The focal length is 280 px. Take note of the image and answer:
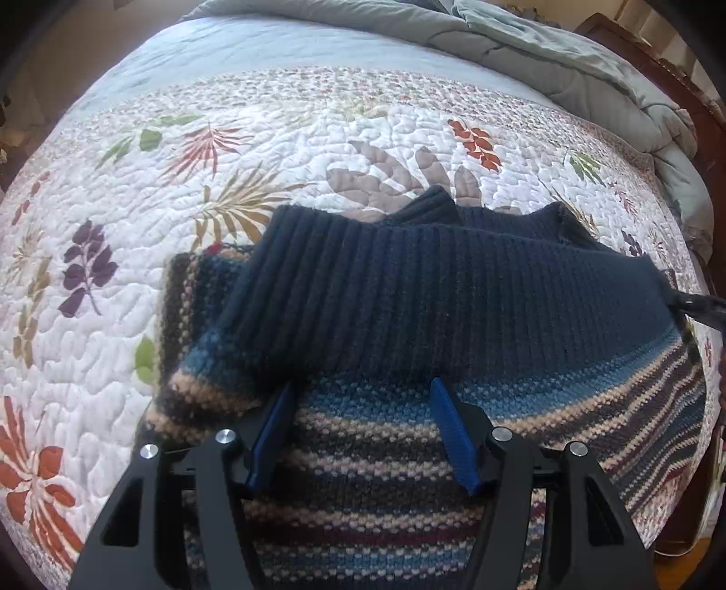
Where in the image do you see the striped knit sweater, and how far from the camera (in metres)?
(408,454), 0.106 metres

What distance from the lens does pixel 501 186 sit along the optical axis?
22.0 centimetres

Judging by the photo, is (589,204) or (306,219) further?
(589,204)

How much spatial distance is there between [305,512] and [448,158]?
0.281 meters

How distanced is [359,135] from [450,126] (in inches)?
4.79

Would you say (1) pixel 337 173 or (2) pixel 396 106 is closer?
(1) pixel 337 173

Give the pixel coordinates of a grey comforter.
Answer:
[566, 59]

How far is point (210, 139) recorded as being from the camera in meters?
0.199

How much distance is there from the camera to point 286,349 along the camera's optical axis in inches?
4.35

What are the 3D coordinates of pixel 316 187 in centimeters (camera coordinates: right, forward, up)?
(-3.3, 18.4, 8.7)

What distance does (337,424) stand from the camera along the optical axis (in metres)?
0.110

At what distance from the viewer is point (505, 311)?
12.6cm

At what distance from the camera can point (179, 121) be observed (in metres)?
0.210

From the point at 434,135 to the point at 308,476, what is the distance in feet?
0.986

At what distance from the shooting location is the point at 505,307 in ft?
0.415

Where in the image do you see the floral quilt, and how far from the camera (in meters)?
(135,191), 0.161 meters

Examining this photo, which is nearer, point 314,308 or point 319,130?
point 314,308

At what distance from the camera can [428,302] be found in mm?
122

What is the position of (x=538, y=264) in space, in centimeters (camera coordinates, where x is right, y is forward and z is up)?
(9.9, 13.4, 2.5)

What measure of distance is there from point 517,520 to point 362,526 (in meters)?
0.072
